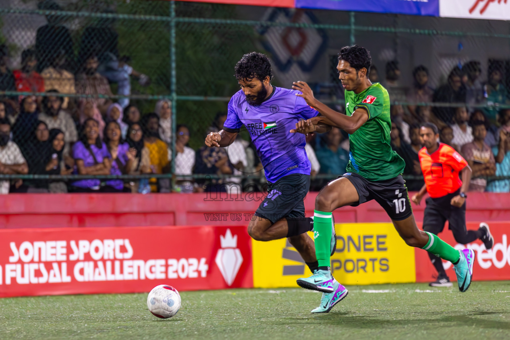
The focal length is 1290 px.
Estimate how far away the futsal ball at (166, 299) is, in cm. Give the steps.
Edge pixels: (146, 301), (181, 301)
Physical size ≈ 26.6 cm
Size in the image = 181 − 146 = 35 px
Depth = focal length × physical size ÷ size in the image = 1290 × 26.6 ÷ 35 = 980.4 cm
